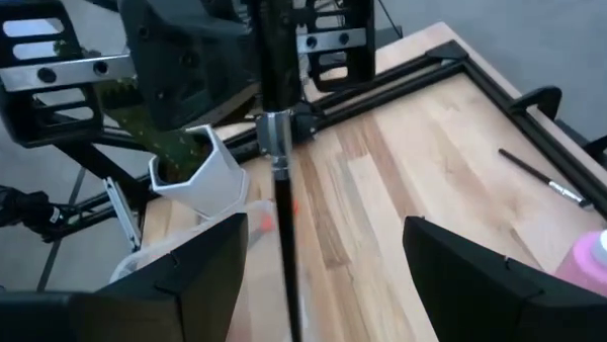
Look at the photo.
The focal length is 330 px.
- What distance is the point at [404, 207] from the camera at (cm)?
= 51.7
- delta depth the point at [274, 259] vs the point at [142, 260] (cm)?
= 9.3
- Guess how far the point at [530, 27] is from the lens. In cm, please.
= 186.9
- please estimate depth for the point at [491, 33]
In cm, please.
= 195.3
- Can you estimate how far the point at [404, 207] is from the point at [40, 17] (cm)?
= 48.3
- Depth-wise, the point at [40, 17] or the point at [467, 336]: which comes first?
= point at [467, 336]
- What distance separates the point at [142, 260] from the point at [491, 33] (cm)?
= 221.6
